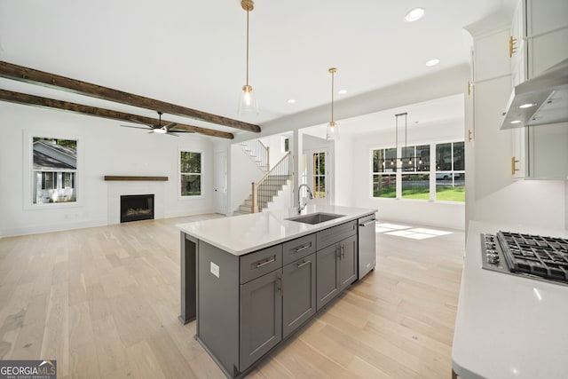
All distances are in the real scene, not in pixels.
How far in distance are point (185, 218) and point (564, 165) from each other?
803cm

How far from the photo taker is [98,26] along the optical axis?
2.38m

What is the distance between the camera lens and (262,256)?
4.88 ft

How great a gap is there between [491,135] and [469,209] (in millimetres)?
865

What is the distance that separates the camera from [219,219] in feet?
7.57

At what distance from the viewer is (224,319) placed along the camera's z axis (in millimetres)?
1511

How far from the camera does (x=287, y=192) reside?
25.1 feet

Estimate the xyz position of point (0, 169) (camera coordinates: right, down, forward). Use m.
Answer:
(-6.44, -0.44, 4.97)

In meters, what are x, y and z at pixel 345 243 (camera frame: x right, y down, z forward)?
(0.69, 0.60, 2.45)

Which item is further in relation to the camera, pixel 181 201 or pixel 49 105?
pixel 181 201

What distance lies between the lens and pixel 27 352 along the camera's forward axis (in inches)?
66.2

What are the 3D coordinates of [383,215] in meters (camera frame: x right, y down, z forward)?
(3.21, 0.83, 7.04)

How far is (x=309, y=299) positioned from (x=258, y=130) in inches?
220

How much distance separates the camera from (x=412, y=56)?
298cm

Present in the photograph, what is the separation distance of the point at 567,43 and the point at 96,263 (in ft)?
18.6

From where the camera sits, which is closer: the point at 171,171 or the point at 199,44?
the point at 199,44

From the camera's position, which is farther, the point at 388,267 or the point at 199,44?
the point at 388,267

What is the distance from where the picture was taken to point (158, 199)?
24.2 feet

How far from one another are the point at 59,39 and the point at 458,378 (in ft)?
14.3

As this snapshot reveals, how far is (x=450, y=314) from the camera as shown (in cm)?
215

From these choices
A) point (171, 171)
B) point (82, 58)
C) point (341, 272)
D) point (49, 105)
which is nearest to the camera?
point (341, 272)

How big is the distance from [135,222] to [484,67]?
8.44 metres

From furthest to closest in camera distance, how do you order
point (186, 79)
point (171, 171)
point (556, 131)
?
point (171, 171)
point (186, 79)
point (556, 131)
